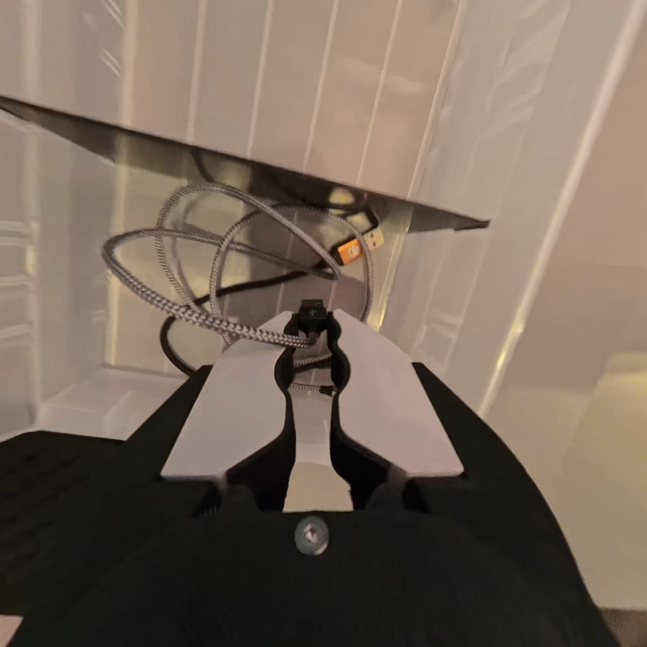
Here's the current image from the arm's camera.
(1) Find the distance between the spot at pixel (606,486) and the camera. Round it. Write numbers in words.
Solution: thirty-one centimetres
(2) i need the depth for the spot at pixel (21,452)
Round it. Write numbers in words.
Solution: nineteen centimetres
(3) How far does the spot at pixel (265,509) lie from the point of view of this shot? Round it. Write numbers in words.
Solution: twenty-three centimetres
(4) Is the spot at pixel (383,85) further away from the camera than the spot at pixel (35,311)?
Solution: yes
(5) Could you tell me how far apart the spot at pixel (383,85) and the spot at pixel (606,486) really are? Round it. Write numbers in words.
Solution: forty-three centimetres
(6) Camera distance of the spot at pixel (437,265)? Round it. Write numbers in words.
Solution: sixteen centimetres
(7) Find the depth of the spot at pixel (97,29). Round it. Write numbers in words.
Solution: fourteen centimetres
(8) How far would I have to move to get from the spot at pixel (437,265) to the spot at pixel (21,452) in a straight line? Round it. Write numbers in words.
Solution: twenty-nine centimetres
